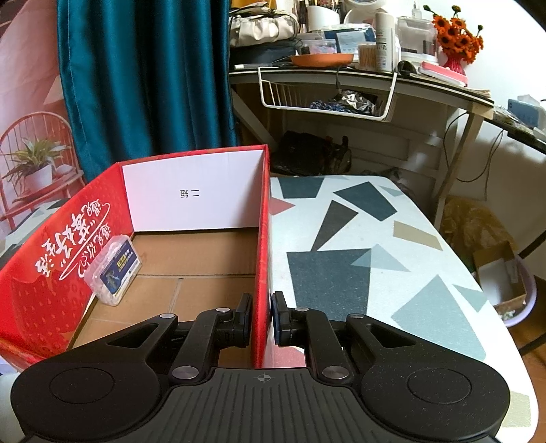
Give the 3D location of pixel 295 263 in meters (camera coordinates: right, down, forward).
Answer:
(0.044, 0.033, 0.324)

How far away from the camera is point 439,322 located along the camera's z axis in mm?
225

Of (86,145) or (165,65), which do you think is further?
(86,145)

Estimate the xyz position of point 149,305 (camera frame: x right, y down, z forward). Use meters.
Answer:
(-0.127, 0.077, 0.267)

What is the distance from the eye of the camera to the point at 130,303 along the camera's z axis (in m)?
0.268

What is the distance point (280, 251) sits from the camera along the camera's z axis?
0.347 metres

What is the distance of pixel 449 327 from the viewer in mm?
217

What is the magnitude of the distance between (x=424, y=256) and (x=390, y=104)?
32.8 cm

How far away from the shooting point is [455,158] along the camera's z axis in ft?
1.798

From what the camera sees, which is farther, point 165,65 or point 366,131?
point 366,131

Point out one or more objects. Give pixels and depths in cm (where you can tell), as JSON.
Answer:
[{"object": "wire basket", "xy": [328, 97]}, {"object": "teal curtain", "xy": [143, 78], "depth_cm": 46.1}, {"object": "box", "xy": [102, 239], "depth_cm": 28.9}, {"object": "small clear plastic case", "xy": [114, 269]}, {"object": "patterned table", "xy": [375, 239], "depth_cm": 35.8}, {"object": "cluttered desk", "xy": [358, 82], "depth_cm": 48.2}]

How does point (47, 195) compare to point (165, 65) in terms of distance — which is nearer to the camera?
point (165, 65)

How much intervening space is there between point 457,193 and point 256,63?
91.2 cm

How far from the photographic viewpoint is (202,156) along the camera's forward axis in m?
0.324

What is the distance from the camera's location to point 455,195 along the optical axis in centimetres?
81.8

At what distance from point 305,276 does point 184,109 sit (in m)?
0.473

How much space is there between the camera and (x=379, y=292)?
273mm

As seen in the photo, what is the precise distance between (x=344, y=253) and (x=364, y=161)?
0.881m
